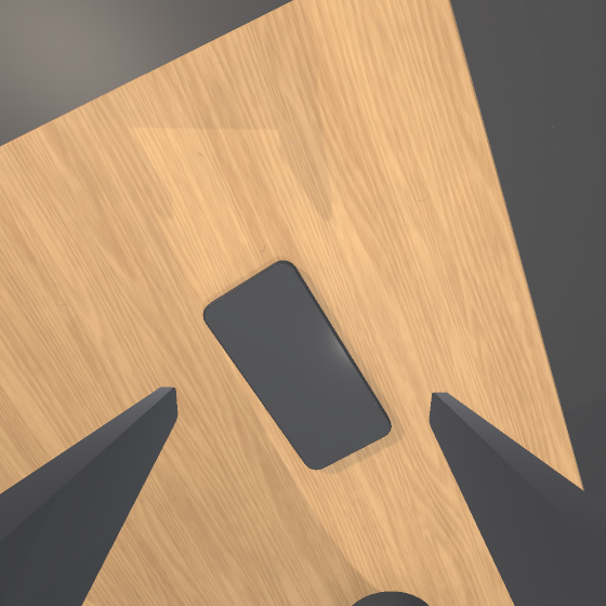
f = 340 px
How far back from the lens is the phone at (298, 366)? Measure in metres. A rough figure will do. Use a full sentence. From the viewpoint of this photo, the phone at (298, 366) is 0.25 m away.
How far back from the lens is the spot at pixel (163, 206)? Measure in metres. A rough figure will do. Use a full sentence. From the viewpoint of this photo, the spot at pixel (163, 206) is 0.23 m away.
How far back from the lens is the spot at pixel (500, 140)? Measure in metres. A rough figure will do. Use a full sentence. From the viewpoint of this photo, the spot at pixel (500, 140) is 0.82 m away.
